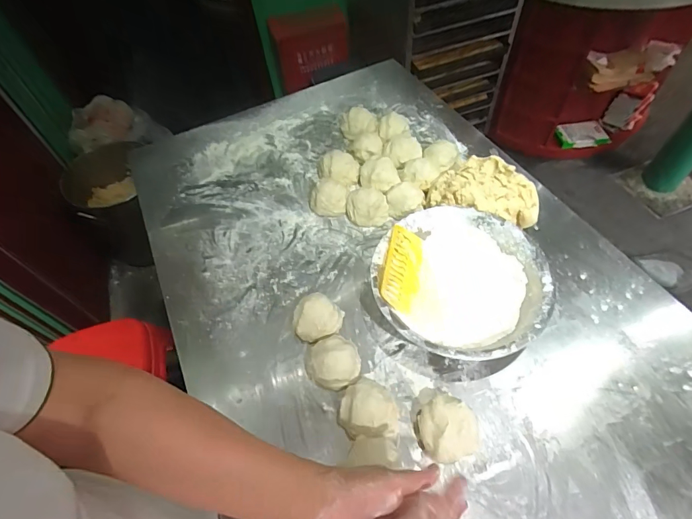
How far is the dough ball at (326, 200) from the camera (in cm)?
80.9
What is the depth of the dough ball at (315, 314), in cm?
64.8
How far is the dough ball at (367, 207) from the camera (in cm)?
78.7
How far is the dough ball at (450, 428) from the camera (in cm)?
54.3
